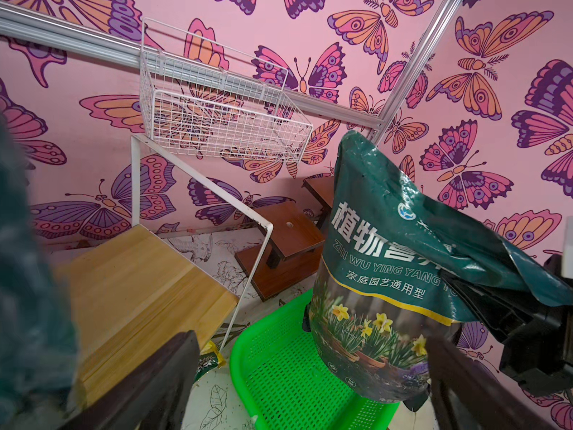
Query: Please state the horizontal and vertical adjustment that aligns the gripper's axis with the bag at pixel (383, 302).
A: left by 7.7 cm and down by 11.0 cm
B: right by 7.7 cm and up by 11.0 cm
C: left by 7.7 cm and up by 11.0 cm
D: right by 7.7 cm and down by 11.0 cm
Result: D
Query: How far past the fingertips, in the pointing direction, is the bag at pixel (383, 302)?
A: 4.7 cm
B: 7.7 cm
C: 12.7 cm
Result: C
